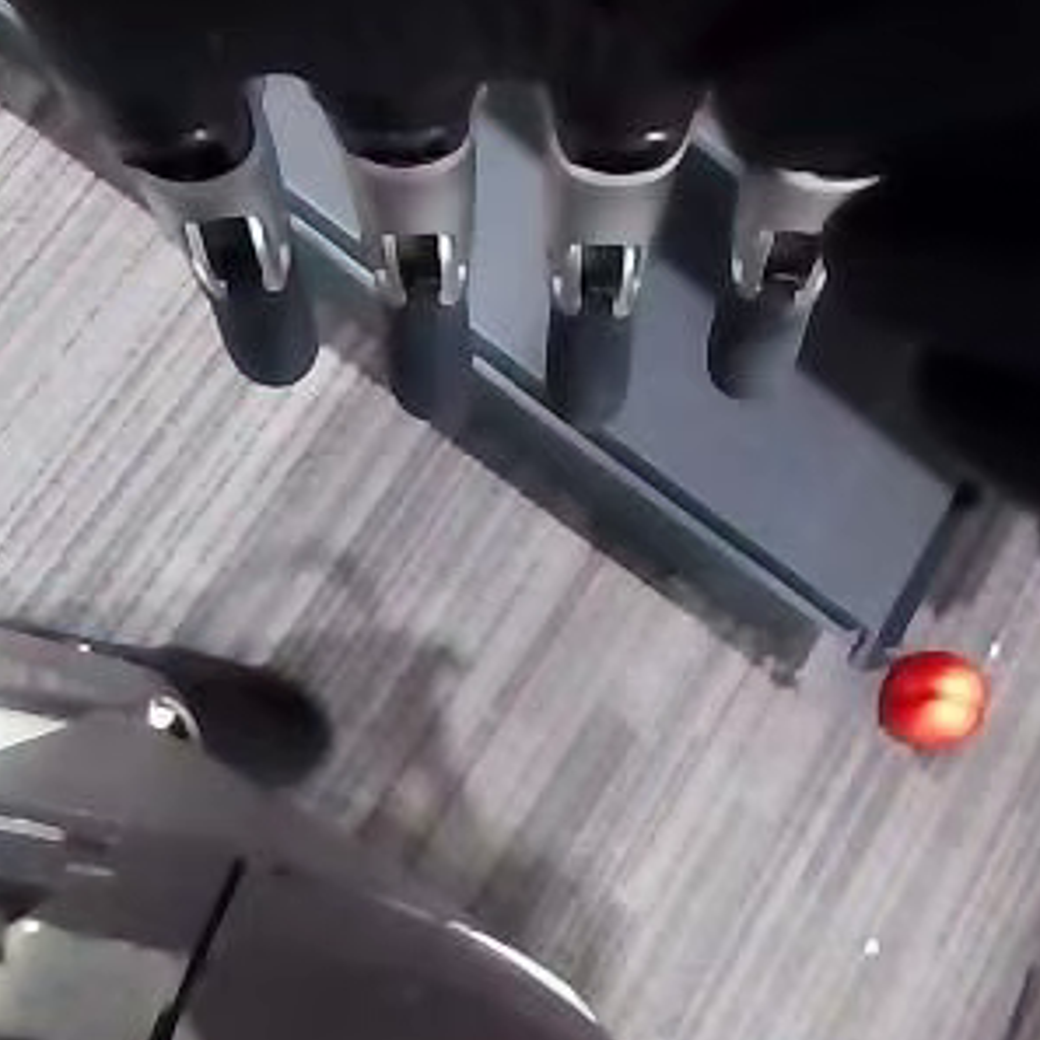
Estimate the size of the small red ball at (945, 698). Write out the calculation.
Physical size ≈ 6.2 cm
Endpoints: (880, 698), (985, 698)
Size in the image = 985 − 880 = 105 px
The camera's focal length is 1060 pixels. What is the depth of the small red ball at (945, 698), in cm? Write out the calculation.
Depth = focal length × physical size / size in the image = 1060 × 6.2 / 105 = 62.6 cm
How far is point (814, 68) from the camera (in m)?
0.060
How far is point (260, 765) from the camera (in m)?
0.581
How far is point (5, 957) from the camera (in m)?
0.130
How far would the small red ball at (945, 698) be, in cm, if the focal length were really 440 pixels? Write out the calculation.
Depth = focal length × physical size / size in the image = 440 × 6.2 / 105 = 26.0 cm
